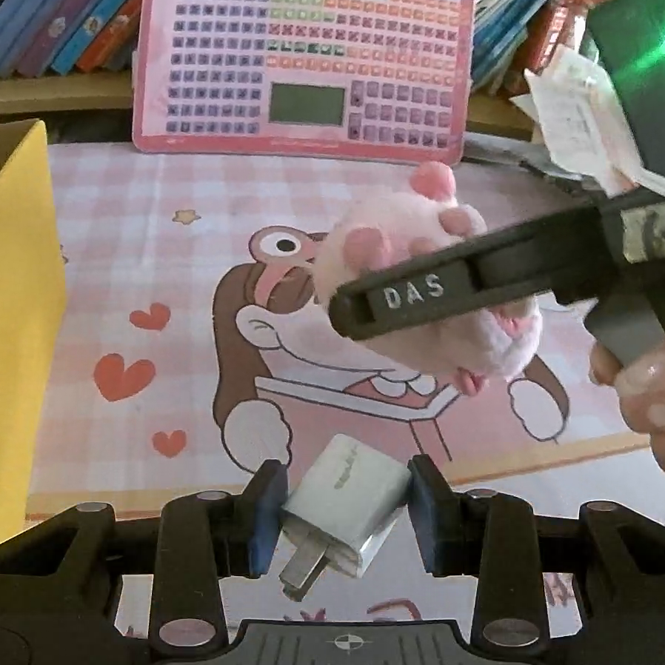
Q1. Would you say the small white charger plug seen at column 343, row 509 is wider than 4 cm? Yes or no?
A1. No

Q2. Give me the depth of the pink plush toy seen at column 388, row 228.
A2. Approximately 23 cm

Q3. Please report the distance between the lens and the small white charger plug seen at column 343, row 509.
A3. Approximately 12 cm

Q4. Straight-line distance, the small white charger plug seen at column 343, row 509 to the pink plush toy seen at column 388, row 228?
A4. Approximately 14 cm

